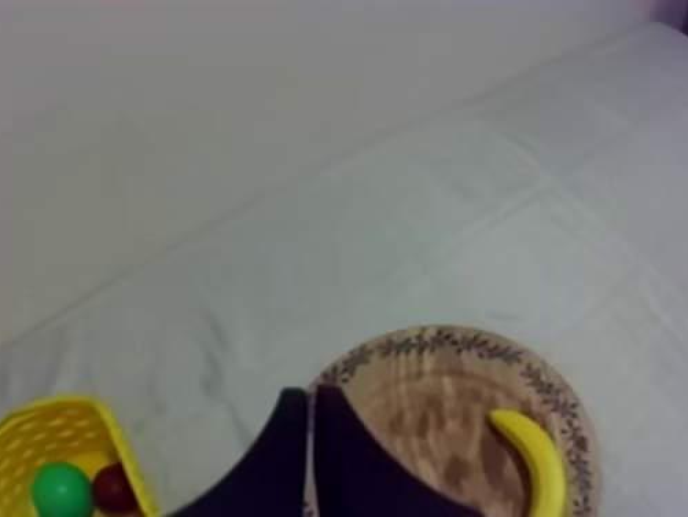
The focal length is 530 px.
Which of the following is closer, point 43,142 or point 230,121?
point 43,142

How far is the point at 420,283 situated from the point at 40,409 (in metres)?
0.44

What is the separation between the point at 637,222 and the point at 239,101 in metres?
0.54

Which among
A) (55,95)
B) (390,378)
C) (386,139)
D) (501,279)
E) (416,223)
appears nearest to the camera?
(55,95)

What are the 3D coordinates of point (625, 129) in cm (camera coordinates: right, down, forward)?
(45.6, -20.5, 75.0)

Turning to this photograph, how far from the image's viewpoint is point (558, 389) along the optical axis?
50.7 cm

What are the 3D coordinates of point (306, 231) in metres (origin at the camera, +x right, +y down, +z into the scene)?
(-0.049, -0.035, 0.700)

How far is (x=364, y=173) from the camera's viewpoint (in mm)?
749

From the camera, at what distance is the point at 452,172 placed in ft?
2.42

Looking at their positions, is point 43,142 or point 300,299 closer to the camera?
point 43,142

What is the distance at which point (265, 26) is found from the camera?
0.56 m

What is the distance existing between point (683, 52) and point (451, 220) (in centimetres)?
71.8

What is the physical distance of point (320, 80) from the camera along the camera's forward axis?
63.5 cm

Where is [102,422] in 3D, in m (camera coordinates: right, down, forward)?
(-0.228, 0.158, 0.452)

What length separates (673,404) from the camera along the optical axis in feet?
1.58

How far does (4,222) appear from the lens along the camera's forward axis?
0.50 metres

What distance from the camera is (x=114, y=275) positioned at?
629mm

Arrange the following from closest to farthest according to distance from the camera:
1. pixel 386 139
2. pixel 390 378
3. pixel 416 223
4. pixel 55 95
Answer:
pixel 55 95
pixel 390 378
pixel 416 223
pixel 386 139

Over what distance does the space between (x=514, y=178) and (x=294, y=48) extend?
1.134 feet

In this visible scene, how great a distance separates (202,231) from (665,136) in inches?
28.76

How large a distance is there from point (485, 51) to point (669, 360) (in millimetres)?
531

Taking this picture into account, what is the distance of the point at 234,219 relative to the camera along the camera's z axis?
0.69 metres

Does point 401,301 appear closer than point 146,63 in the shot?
No
